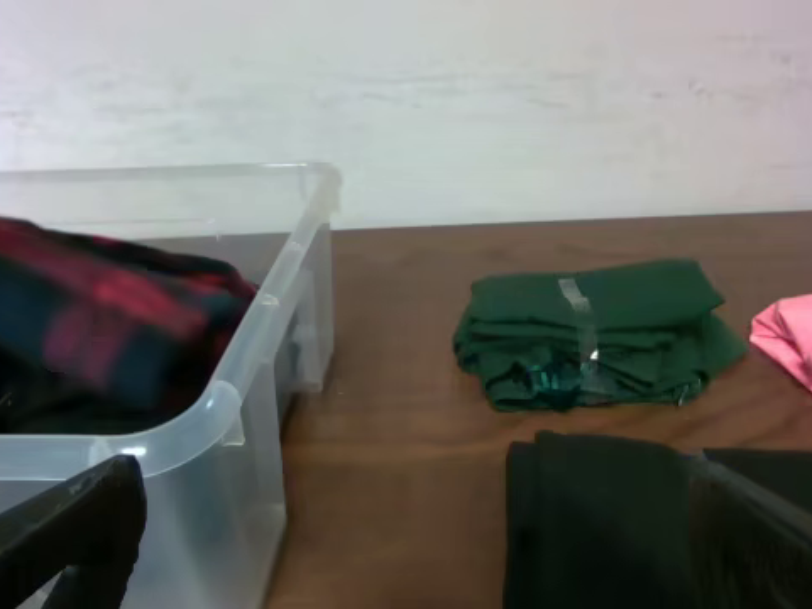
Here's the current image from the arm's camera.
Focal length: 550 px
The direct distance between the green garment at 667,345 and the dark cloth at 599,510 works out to 13.7 cm.
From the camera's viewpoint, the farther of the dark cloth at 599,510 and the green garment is the green garment.
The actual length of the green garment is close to 19.3 cm.
